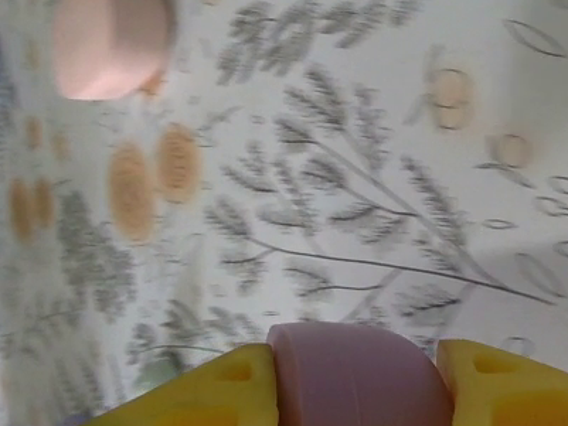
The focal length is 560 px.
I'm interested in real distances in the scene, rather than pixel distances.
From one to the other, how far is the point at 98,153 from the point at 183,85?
0.262ft

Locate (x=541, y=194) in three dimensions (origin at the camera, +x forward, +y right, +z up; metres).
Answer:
(0.106, 0.051, 0.003)

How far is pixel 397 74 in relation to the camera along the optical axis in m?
0.13

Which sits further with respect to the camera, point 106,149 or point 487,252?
point 106,149

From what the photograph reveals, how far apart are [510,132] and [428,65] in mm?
25

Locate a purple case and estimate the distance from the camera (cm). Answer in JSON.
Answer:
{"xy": [361, 384], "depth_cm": 7.4}

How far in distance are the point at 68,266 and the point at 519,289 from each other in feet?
0.83

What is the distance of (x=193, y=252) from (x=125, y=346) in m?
0.08

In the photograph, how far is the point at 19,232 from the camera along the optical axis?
362mm

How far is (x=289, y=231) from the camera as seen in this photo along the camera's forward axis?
16.6 cm

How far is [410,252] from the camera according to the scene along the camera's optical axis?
13.3 centimetres

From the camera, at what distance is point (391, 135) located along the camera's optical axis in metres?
0.13

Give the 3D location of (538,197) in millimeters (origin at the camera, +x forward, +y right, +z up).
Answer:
(106, 51, 3)

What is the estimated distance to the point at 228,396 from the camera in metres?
0.08

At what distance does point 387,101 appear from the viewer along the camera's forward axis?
0.13 m

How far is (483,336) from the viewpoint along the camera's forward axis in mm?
121

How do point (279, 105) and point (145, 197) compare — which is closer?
point (279, 105)

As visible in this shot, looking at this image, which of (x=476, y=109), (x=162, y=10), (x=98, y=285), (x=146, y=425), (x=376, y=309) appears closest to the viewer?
(x=146, y=425)
